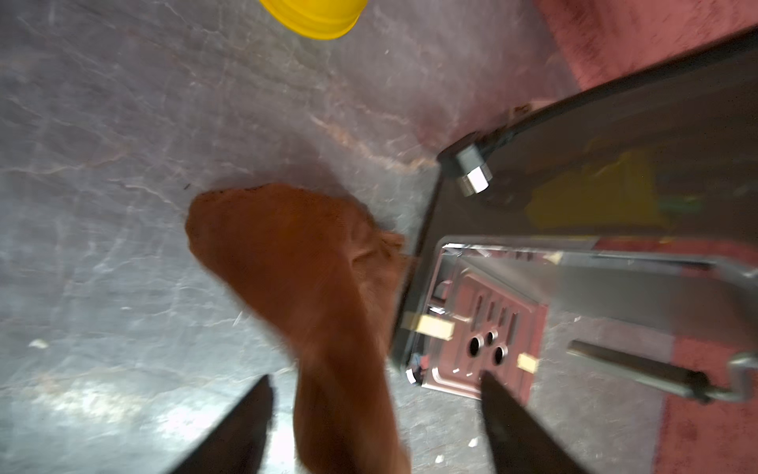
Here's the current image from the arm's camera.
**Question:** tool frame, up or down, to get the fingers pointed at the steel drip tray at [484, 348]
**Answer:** Go down.

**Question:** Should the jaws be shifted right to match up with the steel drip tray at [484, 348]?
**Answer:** Yes

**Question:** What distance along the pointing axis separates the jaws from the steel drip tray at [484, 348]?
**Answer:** The steel drip tray at [484, 348]: 10.7 centimeters.

